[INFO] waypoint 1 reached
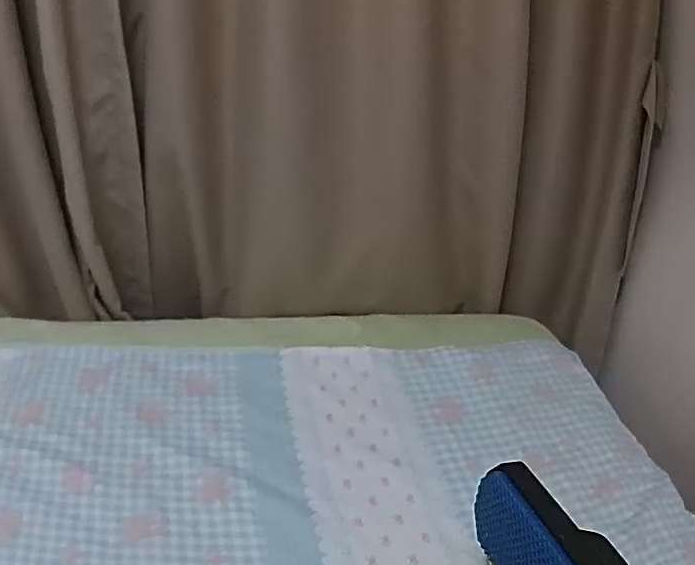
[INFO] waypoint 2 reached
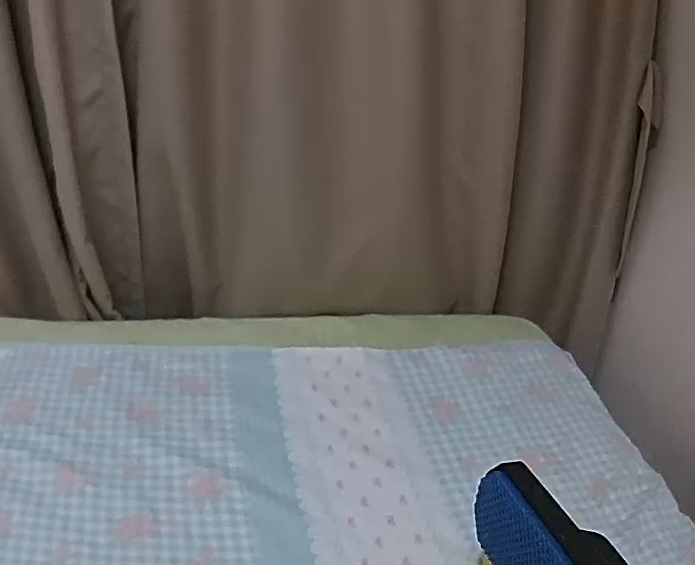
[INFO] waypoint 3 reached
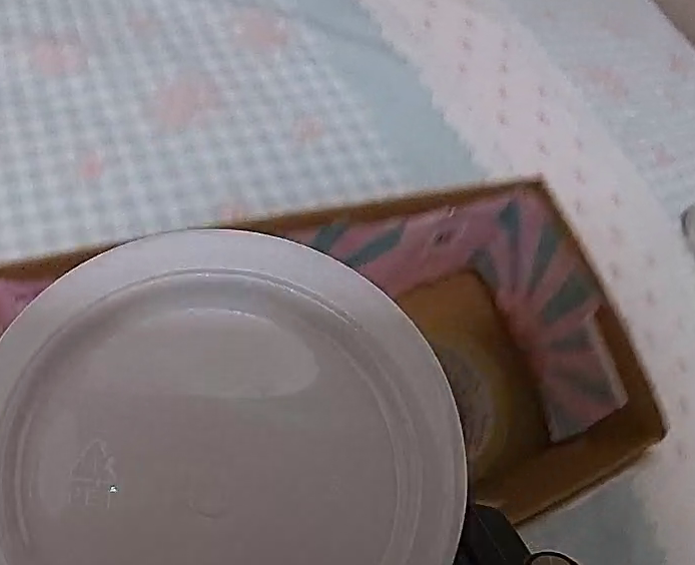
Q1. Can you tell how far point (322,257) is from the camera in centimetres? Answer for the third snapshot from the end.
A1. 103.1 centimeters

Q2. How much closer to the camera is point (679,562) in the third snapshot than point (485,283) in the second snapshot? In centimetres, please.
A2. 78.2 centimeters

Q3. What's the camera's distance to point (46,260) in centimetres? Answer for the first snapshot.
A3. 89.9 centimeters

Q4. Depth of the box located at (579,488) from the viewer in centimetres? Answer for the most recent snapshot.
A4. 26.9 centimeters

